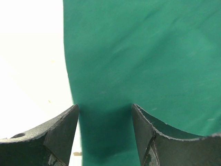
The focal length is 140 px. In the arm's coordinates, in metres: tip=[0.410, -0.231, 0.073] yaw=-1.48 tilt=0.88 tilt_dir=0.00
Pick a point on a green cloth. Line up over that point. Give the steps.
Green cloth: pixel (138, 62)
Where the gripper would land: (103, 103)
Error right in the image: about 0.048 m
Error up in the image: about 0.056 m
Image right, in the arm's axes = (cos(yaw), sin(yaw)) = (cos(-1.48), sin(-1.48)) = (0.091, -0.996)
Image up, in the arm's axes = (-sin(yaw), cos(yaw)) = (0.996, 0.091)
Move = error right * image right + error up * image up = 0.048 * (0.091, -0.996) + 0.056 * (0.996, 0.091) = (0.060, -0.043) m
Target = tip + move = (0.410, -0.231) + (0.060, -0.043) = (0.470, -0.274) m
Distance to move = sqrt(0.060^2 + (-0.043)^2) = 0.074 m
Lined up already (within 0.02 m)? 0.074 >= 0.02, so no
